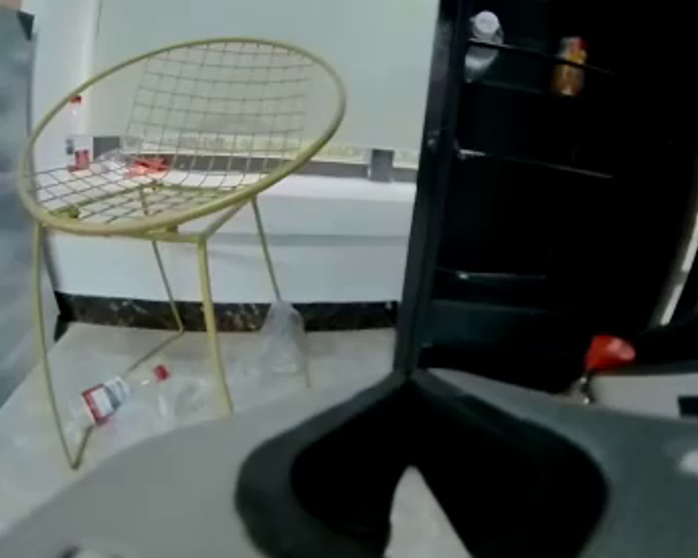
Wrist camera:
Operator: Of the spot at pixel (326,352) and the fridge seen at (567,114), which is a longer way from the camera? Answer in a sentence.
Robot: Of the two, the spot at pixel (326,352) and the fridge seen at (567,114), the farther is the spot at pixel (326,352).
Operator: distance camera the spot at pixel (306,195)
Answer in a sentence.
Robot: The spot at pixel (306,195) is at a depth of 27.3 in.
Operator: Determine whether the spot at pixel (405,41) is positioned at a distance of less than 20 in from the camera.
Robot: Nope.
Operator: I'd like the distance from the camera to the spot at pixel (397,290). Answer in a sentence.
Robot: From where the picture was taken, the spot at pixel (397,290) is about 32.9 in away.
